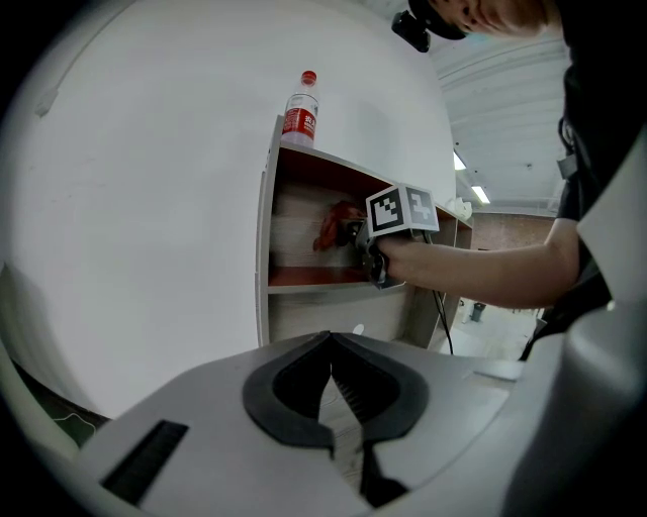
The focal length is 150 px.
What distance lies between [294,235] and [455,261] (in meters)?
0.306

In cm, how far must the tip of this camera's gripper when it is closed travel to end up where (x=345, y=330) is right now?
40.4

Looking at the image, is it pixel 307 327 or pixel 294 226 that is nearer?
pixel 294 226

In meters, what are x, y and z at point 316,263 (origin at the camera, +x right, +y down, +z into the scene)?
(-0.022, 0.014, 0.380)

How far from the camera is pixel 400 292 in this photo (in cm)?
56.0

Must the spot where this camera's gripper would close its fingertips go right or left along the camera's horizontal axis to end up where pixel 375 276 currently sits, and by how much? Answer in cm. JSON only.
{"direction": "right", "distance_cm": 7.9}

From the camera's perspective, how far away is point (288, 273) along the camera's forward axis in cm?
29.8

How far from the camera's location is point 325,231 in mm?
345

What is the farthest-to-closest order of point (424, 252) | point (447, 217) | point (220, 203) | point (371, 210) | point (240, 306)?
point (447, 217), point (240, 306), point (220, 203), point (371, 210), point (424, 252)

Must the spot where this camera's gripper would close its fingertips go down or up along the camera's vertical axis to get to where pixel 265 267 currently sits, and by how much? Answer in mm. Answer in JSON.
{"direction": "up", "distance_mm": 40}

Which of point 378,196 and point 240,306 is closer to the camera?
point 378,196

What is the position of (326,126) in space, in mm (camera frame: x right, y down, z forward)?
(1, -347, 330)

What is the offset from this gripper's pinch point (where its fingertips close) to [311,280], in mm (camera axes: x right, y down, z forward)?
(-33, -13, 159)

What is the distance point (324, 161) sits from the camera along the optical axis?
222mm

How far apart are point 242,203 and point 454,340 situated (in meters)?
1.003

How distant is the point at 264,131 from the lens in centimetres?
27.4

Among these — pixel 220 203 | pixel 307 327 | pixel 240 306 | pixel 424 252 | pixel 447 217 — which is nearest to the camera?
pixel 424 252

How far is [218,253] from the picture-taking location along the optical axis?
281 mm

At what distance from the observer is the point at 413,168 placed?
49.3cm

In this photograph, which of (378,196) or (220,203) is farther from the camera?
(220,203)

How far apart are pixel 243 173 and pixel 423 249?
363mm

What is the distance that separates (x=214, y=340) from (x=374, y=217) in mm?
439

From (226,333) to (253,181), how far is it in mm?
358

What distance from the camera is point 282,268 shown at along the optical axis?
33.1 centimetres

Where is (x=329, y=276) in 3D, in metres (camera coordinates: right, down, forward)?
(0.007, 0.038, 0.306)

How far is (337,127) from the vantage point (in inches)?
13.51

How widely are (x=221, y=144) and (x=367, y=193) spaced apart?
14.00 inches
